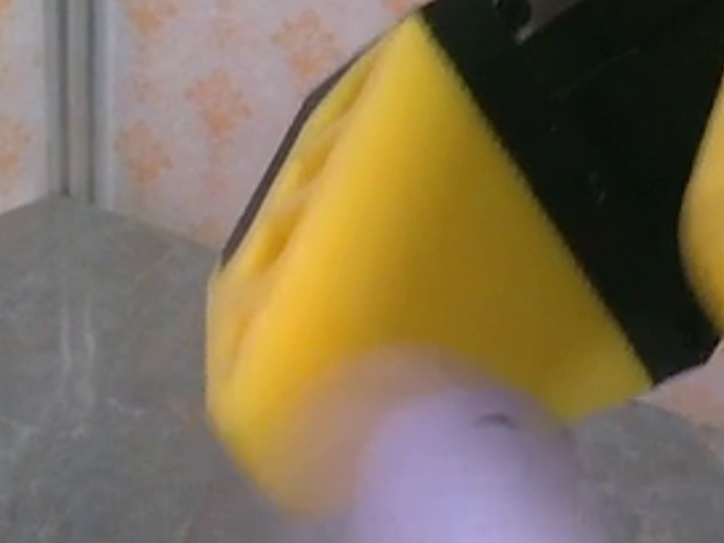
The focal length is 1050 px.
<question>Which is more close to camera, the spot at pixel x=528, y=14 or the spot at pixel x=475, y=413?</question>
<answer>spot at pixel x=475, y=413</answer>
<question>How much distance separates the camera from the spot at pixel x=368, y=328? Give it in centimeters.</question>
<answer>11.3</answer>
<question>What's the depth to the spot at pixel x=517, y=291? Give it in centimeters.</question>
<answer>12.8</answer>
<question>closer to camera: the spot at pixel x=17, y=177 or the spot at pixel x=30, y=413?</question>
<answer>spot at pixel x=30, y=413</answer>
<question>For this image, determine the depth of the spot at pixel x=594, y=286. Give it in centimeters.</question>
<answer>13.7</answer>
